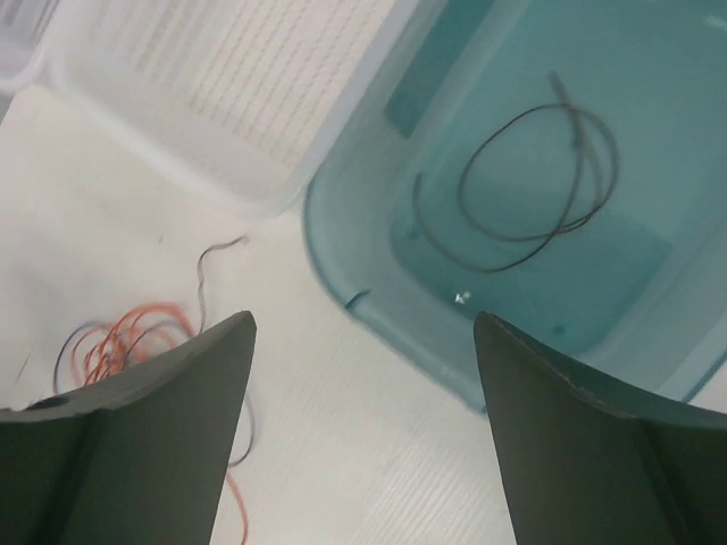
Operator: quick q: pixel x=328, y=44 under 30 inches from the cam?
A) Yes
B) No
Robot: A) Yes
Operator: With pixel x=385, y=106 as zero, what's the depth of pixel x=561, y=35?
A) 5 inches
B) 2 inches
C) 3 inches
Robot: B) 2 inches
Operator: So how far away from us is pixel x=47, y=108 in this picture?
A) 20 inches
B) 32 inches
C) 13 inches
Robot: A) 20 inches
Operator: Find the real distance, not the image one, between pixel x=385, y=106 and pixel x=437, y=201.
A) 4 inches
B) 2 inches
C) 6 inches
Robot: A) 4 inches
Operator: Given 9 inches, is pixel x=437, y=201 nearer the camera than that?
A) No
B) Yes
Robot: A) No
